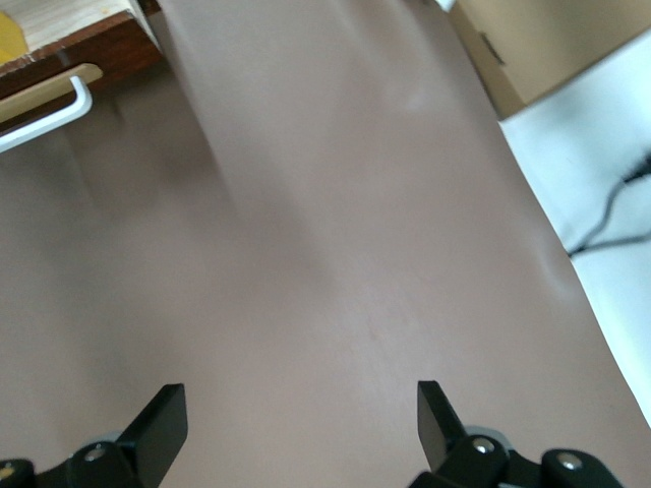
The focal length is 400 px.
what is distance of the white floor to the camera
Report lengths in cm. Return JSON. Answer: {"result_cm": 53.7}
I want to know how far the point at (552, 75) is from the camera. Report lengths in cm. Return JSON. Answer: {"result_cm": 49.8}
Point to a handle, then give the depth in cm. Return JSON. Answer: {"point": [46, 121], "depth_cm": 37.9}
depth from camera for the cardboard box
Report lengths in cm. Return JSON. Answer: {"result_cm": 49.6}
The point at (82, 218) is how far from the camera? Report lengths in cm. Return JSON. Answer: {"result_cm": 51.9}
